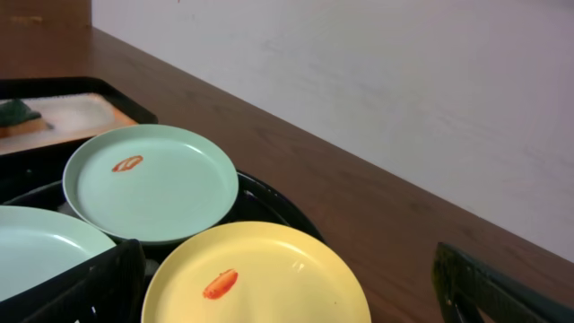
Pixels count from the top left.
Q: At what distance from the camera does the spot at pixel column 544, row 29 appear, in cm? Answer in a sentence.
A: From the viewpoint of this photo, the spot at pixel column 544, row 29 is 43.7 centimetres away.
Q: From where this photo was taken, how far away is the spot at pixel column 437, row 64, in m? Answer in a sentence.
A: The estimated depth of the spot at pixel column 437, row 64 from the camera is 0.509 metres.
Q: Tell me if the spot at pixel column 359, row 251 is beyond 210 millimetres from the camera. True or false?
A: True.
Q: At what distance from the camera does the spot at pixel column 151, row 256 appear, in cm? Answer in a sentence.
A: The distance between the lens and the spot at pixel column 151, row 256 is 27.8 centimetres.
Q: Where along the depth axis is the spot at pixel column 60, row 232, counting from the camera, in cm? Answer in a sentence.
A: In this image, the depth of the spot at pixel column 60, row 232 is roughly 25.6 centimetres.
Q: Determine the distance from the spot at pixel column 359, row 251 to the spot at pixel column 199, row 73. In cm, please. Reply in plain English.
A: Straight-line distance, the spot at pixel column 359, row 251 to the spot at pixel column 199, row 73: 58.7 centimetres.
